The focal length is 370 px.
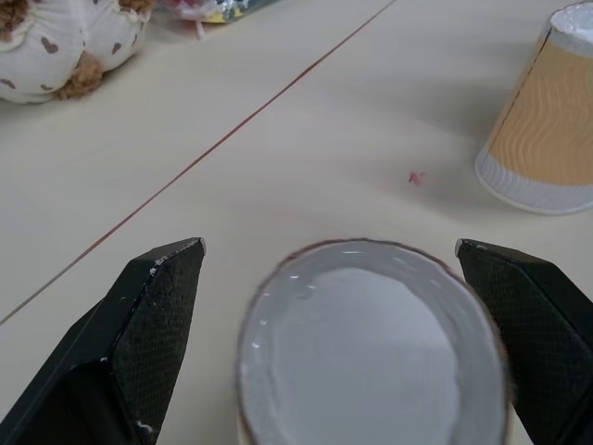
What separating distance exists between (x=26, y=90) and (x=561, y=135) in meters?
0.361

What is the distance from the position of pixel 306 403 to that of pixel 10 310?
0.603 feet

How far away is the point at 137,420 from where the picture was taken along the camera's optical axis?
0.202ft

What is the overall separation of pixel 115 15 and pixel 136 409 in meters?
0.333

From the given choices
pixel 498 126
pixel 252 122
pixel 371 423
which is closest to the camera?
pixel 371 423

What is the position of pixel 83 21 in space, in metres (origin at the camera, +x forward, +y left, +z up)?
(0.285, 0.168, 0.160)

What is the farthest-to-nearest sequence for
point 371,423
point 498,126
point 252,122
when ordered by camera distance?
point 252,122
point 498,126
point 371,423

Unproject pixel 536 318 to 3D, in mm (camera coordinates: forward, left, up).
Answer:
(66, -44, -17)

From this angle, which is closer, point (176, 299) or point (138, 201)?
point (176, 299)

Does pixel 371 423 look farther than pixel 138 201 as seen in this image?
No

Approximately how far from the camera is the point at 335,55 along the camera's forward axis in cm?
33.0

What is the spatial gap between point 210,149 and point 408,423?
21.9 centimetres

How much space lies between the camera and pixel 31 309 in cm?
17.9

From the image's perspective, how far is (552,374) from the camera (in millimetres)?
62

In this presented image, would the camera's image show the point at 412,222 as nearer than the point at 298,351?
No

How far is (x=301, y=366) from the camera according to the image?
0.073m

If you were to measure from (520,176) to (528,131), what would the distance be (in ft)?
0.082

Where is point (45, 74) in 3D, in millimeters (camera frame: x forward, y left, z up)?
(281, 196, 116)

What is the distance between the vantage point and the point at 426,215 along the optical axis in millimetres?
208

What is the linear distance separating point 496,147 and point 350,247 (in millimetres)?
157

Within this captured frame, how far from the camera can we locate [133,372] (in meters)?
0.061

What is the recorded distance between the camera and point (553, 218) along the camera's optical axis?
20.4cm

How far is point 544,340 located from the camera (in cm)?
6.4
